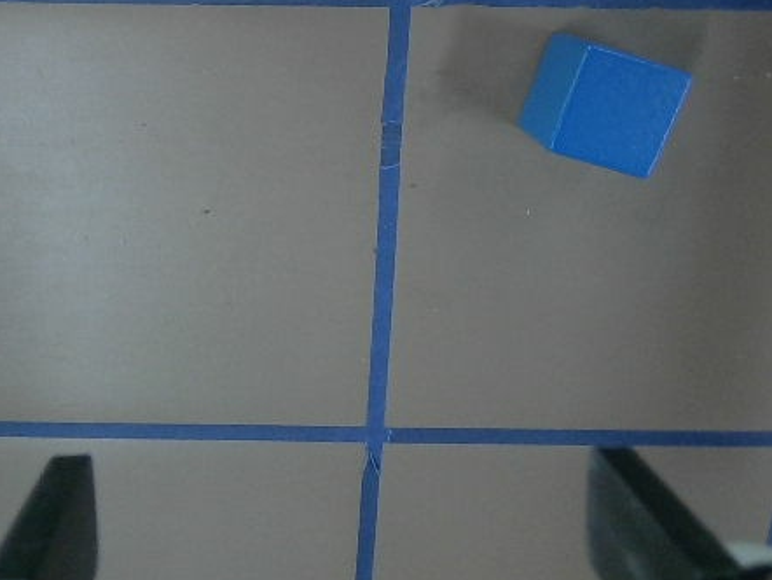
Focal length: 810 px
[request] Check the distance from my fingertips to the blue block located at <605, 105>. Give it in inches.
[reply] about 9.6 in
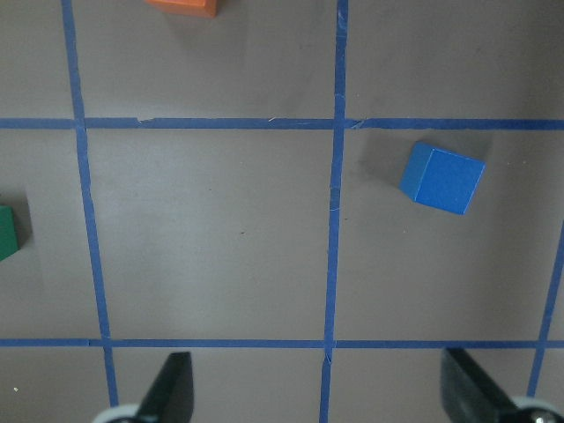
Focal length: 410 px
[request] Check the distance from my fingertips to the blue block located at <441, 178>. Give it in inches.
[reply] about 9.5 in
